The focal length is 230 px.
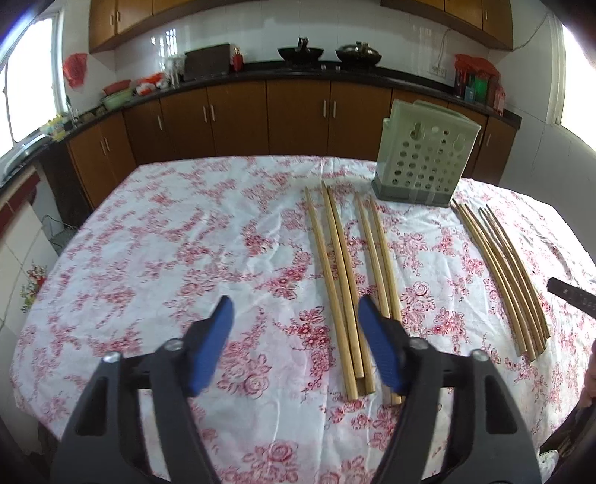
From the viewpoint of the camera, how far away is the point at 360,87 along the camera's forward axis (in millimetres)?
1070

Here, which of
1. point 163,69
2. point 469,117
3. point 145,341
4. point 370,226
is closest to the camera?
point 145,341

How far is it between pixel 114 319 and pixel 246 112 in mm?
1378

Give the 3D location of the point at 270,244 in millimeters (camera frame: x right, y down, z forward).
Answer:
(-27, 2, 237)

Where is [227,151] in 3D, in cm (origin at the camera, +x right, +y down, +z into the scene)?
(-46.7, -61.6, 140.3)

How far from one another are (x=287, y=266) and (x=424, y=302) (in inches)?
5.37

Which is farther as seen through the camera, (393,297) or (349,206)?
(349,206)

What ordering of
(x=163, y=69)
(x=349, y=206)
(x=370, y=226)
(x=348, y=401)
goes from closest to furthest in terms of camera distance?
(x=348, y=401) < (x=370, y=226) < (x=349, y=206) < (x=163, y=69)

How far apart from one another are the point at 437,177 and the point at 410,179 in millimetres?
44

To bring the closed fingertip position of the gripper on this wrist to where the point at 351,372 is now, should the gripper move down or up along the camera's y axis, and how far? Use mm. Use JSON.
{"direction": "down", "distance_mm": 57}

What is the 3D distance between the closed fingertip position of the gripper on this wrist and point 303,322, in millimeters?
53

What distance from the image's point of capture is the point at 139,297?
18.1 centimetres

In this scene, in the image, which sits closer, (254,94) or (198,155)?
(254,94)

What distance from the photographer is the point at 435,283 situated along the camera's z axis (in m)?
0.199

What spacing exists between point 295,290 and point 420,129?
23.4 centimetres

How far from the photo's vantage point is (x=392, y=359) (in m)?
0.068

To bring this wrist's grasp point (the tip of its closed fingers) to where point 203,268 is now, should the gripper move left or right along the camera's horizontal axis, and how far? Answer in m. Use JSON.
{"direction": "left", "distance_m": 0.092}

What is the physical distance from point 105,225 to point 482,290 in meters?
0.510

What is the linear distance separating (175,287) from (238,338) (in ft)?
0.272

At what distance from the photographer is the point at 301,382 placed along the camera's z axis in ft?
0.455

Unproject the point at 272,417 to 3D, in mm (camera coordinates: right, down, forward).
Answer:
(-16, 116, 119)

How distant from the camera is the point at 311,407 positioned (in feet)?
0.411

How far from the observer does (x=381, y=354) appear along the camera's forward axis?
78mm

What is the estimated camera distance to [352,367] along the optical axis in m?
0.147

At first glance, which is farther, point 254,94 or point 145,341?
point 254,94

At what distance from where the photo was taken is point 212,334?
8.6cm

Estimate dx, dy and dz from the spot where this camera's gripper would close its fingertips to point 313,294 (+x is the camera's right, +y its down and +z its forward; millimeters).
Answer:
(15, 10, 64)
